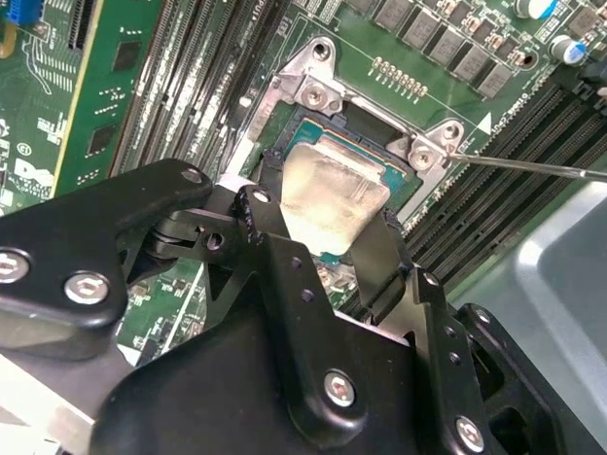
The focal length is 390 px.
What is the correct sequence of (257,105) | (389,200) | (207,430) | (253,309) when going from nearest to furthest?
(207,430)
(253,309)
(257,105)
(389,200)

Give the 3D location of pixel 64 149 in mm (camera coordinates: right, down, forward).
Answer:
(-70, -23, 111)

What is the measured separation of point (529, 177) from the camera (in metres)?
0.151

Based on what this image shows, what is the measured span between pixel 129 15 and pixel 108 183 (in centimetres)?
5.1

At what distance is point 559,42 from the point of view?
0.402 feet

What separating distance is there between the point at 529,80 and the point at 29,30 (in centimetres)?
16.8

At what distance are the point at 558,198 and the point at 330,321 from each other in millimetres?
133

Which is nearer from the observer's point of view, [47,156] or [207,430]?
[207,430]

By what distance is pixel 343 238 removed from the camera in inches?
6.25

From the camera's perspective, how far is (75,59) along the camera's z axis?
12.8cm

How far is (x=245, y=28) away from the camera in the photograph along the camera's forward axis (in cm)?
12.2

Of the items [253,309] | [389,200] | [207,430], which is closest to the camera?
[207,430]

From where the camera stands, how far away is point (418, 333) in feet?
0.308

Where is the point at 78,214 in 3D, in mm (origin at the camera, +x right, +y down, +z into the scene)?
(-43, -2, 72)

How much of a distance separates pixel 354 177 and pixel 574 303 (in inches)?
3.77

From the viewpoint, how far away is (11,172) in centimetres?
15.4

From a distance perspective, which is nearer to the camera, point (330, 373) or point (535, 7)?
point (330, 373)

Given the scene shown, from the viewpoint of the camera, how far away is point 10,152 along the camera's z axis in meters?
0.148

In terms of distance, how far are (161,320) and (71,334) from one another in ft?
0.519

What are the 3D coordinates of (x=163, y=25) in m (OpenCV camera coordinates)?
(-0.044, -0.064, 0.120)

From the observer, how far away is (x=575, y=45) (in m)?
0.118

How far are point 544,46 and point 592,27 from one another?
0.014 metres

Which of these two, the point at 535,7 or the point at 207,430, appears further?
the point at 535,7
